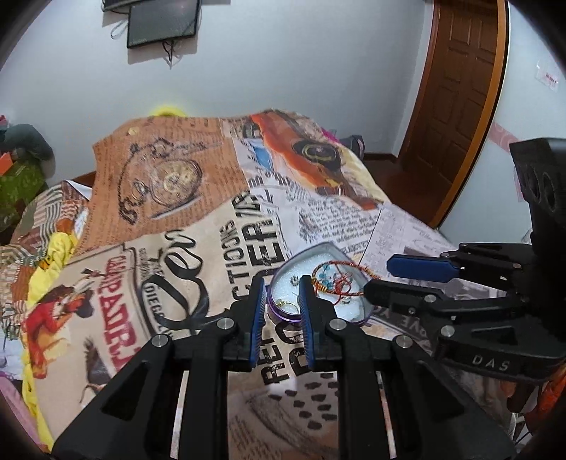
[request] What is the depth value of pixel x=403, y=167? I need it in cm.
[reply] Around 189.9 centimetres.
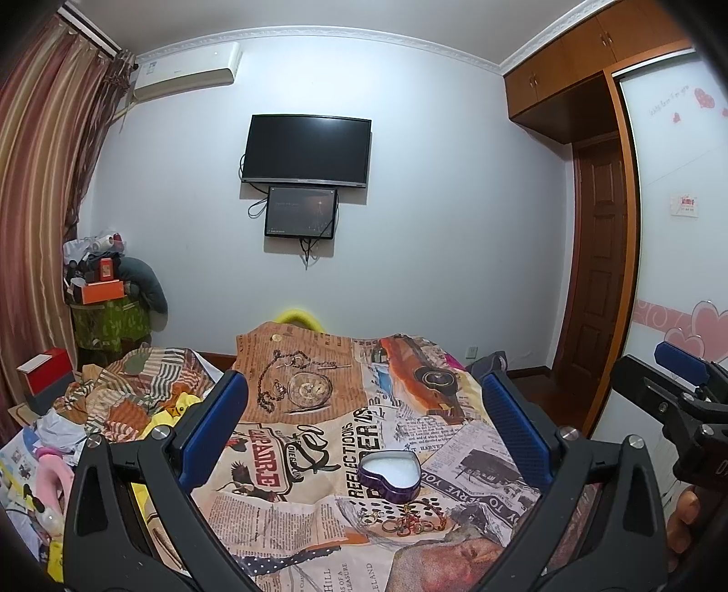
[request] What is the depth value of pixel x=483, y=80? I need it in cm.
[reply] Around 153.1 centimetres.
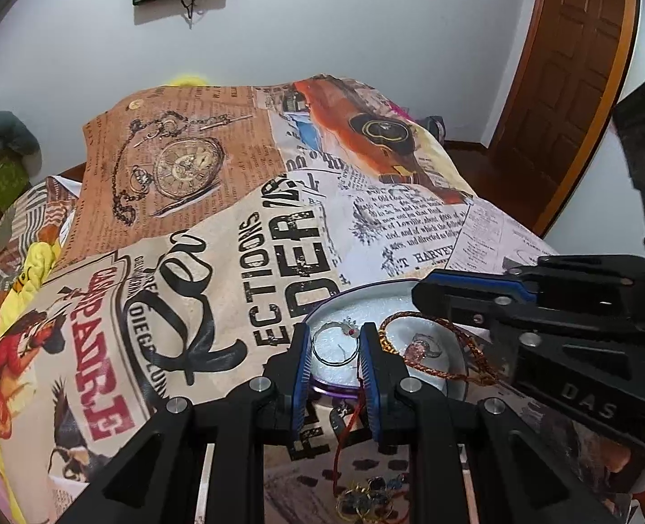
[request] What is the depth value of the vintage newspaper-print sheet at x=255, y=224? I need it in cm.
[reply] Around 23.6 centimetres.
